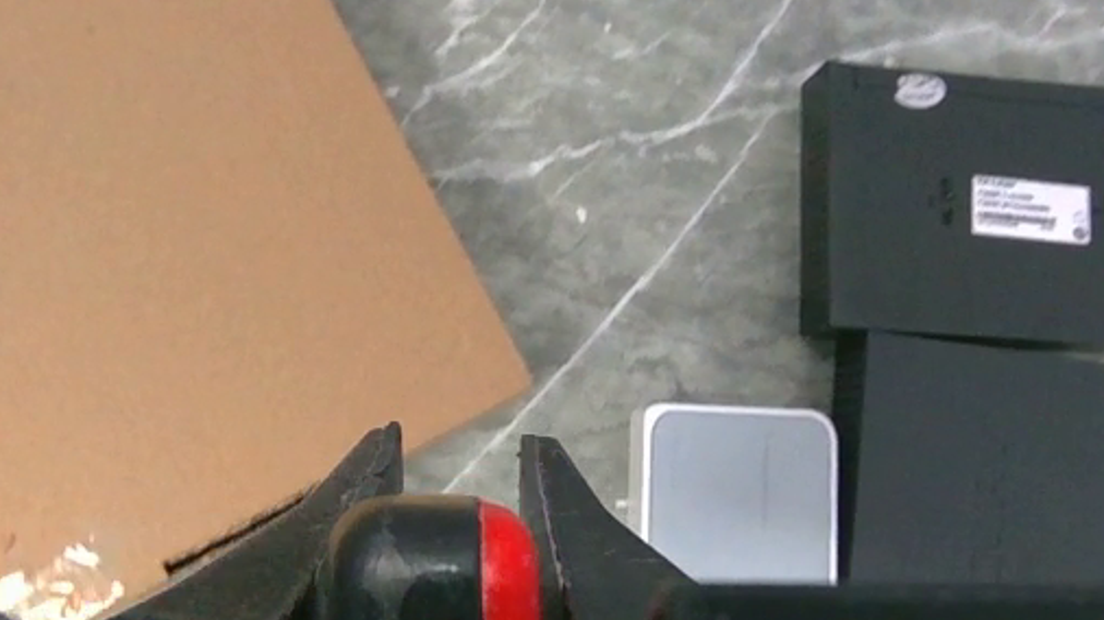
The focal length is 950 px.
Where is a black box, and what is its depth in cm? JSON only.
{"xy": [1009, 201], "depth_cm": 34.7}
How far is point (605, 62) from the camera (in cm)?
36.5
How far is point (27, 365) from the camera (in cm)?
27.1
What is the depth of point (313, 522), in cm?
10.4
